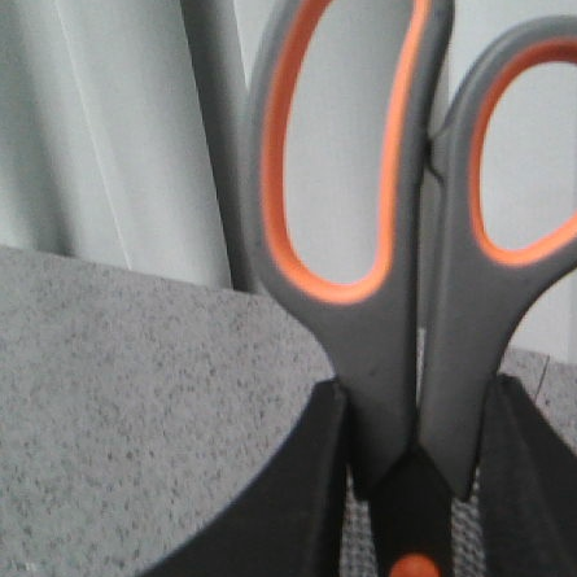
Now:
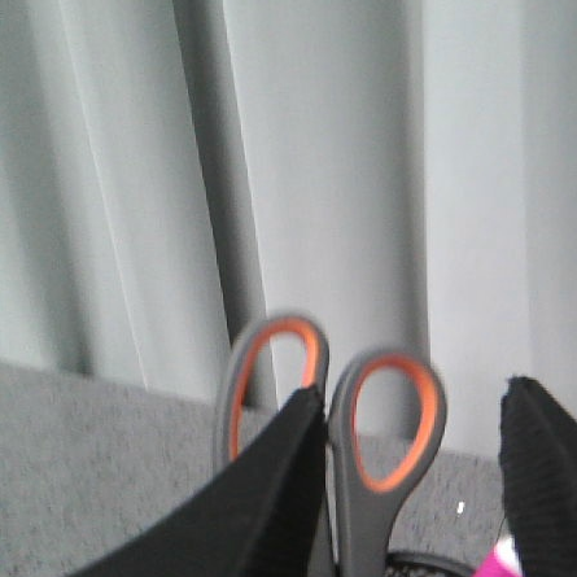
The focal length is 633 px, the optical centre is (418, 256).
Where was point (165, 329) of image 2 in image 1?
[147, 200]
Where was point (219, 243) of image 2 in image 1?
[207, 100]
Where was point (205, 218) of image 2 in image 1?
[189, 67]
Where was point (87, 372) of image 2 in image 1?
[65, 254]
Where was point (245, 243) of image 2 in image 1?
[236, 101]
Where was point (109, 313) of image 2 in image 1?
[86, 186]
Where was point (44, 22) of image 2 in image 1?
out of view
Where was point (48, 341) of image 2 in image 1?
[20, 216]
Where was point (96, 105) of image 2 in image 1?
out of view
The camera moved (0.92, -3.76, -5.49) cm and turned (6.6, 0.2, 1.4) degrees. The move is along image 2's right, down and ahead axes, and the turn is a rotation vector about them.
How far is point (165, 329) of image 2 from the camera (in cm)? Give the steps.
In image 1: (147, 200)
Lens distortion: small
With the camera's turn undone = (147, 200) rotated by (-6.6, -0.2, -1.4) degrees = (145, 280)
Shift in y = 280 - 329 = -49 px
Pixels from centre = 280 - 256 = 24 px
Depth = (focal length * move down - pixels from centre * move ahead) / shift = (633 * (-3.76) - 24 * (-5.49)) / (-49) = (-2380.08 - (-131.76)) / (-49) = -2248.32 / (-49) = 45.9 cm
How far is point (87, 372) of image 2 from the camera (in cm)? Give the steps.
In image 1: (65, 254)
Lens distortion: small
With the camera's turn undone = (65, 254) rotated by (-6.6, -0.2, -1.4) degrees = (61, 336)
Shift in y = 336 - 372 = -36 px
Pixels from centre = 336 - 256 = 80 px
Depth = (focal length * move down - pixels from centre * move ahead) / shift = (633 * (-3.76) - 80 * (-5.49)) / (-36) = (-2380.08 - (-439.2)) / (-36) = -1940.88 / (-36) = 53.9 cm
